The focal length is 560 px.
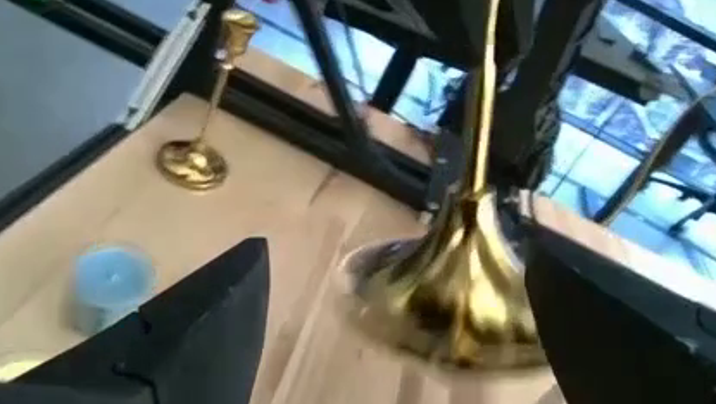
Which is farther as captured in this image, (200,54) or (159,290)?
(200,54)

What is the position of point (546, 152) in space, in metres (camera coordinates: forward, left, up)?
(0.589, -0.198, 0.052)

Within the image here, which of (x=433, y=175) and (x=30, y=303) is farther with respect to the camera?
(x=433, y=175)

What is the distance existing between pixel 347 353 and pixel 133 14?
48.8 cm

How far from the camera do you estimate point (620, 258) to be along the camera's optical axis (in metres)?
0.761

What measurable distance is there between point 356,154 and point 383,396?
0.287m

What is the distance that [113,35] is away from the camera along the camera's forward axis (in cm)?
63.8

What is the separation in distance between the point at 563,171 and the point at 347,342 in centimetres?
282.9

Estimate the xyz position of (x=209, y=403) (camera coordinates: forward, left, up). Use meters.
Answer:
(0.076, 0.020, -0.026)

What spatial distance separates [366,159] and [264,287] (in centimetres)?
54.4

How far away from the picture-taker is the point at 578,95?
344.5 centimetres

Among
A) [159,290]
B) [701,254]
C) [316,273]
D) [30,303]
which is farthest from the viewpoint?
[701,254]

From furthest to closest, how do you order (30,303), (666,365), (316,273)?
(316,273)
(30,303)
(666,365)

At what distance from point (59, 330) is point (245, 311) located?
1.112 ft

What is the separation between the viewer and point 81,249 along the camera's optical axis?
1.387 feet

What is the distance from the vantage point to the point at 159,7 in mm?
2602

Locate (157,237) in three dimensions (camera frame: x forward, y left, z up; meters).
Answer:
(0.463, 0.165, -0.029)

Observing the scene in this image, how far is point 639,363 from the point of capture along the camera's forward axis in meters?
0.074

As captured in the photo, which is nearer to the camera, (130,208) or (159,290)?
(159,290)

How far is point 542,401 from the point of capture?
356 millimetres

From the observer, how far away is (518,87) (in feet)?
1.760

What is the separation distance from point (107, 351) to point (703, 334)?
7.0cm

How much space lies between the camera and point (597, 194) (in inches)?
118.35
